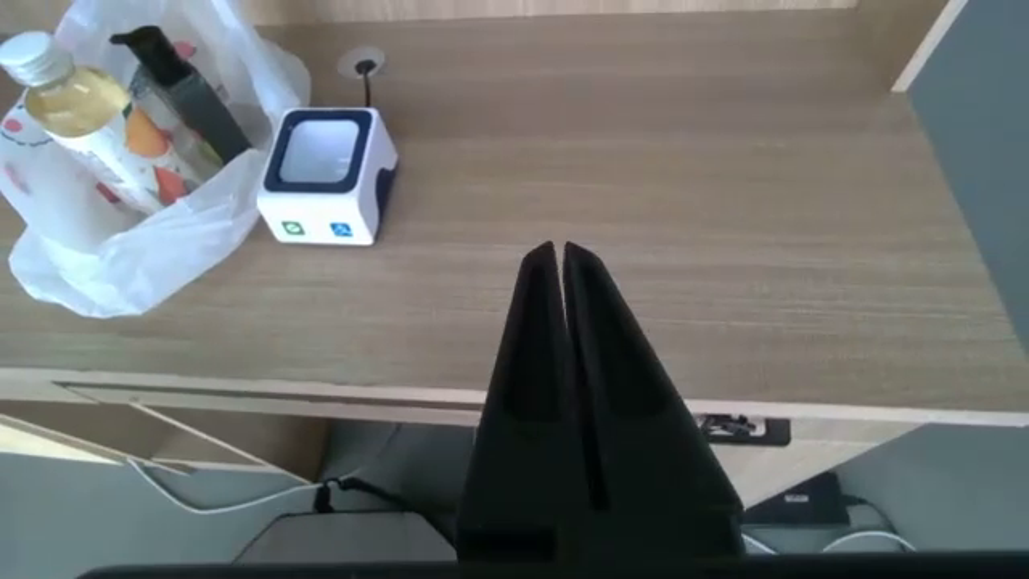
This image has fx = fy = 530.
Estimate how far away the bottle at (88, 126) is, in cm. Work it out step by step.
Actual span ~ 6.8 cm
Edge pixels: (66, 149), (125, 90)
Apparent span = sqrt((125 - 66)**2 + (149 - 90)**2) = 83 px
Distance = focal length * actual span / apparent span = 530 * 6.8 / 83 = 43.4 cm
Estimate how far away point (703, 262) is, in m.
0.436
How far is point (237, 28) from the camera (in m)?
0.525
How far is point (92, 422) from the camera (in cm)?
89.0
